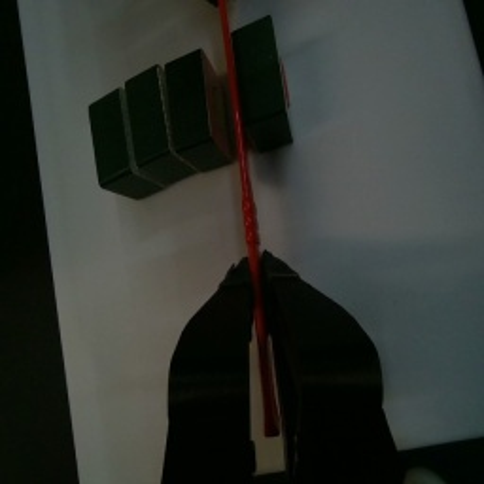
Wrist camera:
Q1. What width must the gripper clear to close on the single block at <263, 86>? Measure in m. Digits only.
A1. 0.02

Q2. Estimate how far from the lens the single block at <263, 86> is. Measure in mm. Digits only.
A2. 137

